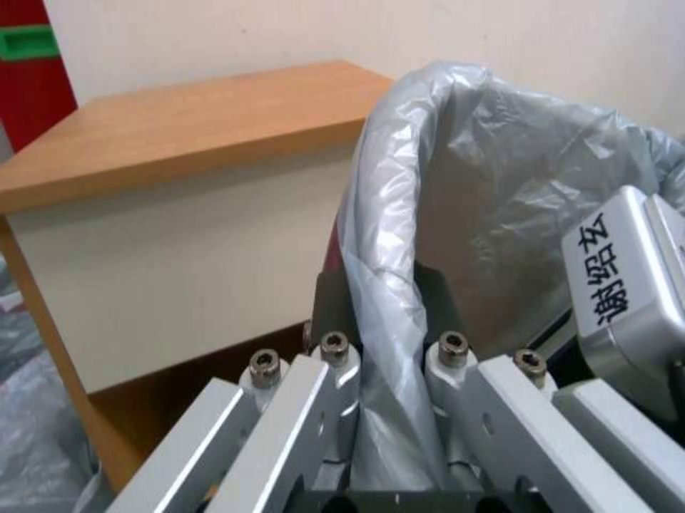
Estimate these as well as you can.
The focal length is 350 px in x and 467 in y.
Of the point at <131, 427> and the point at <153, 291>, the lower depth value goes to the point at <153, 291>.
